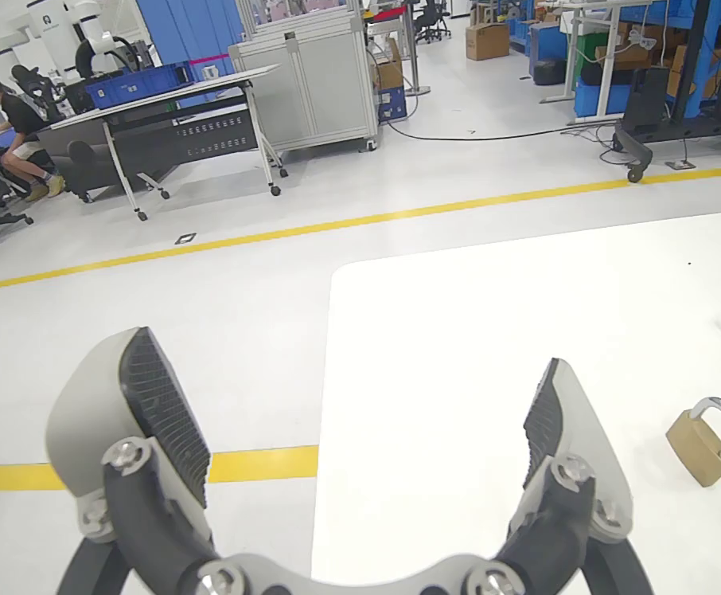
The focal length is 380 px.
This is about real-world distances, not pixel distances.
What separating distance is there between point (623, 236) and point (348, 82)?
2879 millimetres

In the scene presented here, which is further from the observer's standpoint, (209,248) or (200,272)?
(209,248)

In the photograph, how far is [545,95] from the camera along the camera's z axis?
11.595 ft

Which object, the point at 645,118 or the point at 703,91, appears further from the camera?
the point at 703,91

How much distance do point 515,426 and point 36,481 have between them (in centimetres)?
164.3

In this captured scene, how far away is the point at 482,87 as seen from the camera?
4.123m

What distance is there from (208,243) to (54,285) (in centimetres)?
99.5

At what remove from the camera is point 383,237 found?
2.035 metres

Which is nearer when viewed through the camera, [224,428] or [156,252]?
[224,428]

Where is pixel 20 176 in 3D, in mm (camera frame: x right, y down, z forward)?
(-3316, -1189, 3674)

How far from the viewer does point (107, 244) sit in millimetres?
2634

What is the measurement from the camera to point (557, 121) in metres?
2.956

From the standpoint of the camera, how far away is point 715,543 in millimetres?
210

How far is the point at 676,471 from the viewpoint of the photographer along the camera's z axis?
24.9 centimetres

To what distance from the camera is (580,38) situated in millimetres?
3095

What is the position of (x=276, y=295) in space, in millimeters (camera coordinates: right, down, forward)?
(-391, -6, 1789)

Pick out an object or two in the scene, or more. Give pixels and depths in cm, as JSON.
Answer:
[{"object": "brass padlock", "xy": [699, 451], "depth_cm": 23.8}]

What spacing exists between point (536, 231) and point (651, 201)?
1.963ft
